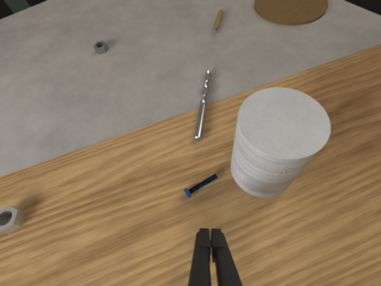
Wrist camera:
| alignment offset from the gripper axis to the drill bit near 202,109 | Left 0.1 inches, up 2.8 inches. |
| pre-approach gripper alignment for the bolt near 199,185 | Left 0.2 inches, up 0.4 inches. |
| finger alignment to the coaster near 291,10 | Right 4.8 inches, up 7.9 inches. |
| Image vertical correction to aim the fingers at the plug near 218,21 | Up. |
